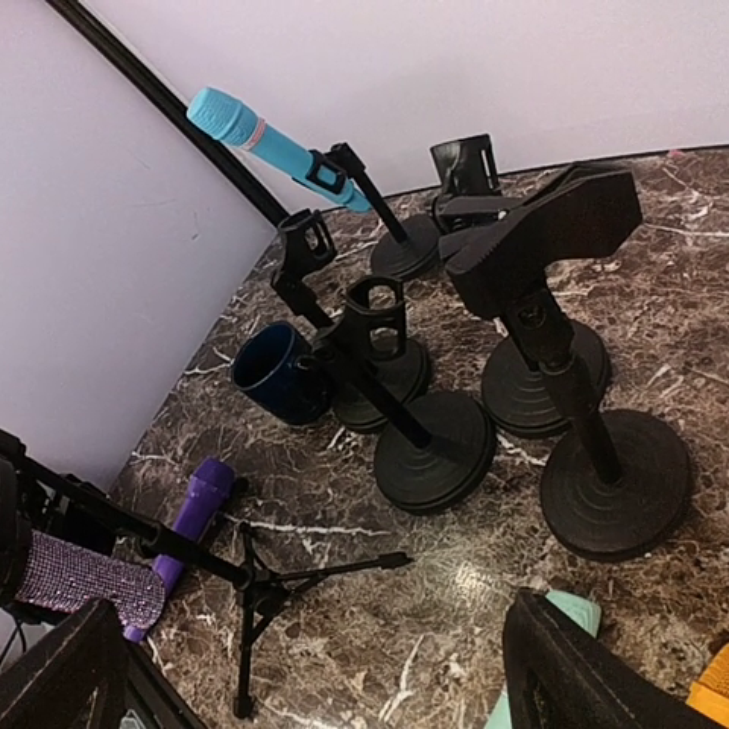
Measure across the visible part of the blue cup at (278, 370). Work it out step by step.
Actual span ≈ 11.6 cm
Endpoints: (248, 340), (321, 413)
Span in the image = √((321 - 248)² + (413 - 340)²) = 103 px
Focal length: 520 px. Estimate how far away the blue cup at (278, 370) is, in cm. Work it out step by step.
Depth = focal length × actual span / span in the image = 520 × 11.6 / 103 = 58.6 cm
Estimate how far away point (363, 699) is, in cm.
32.9
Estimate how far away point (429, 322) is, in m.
0.54
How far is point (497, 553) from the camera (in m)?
0.34
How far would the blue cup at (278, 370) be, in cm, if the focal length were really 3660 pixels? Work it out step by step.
Depth = focal length × actual span / span in the image = 3660 × 11.6 / 103 = 412.2 cm
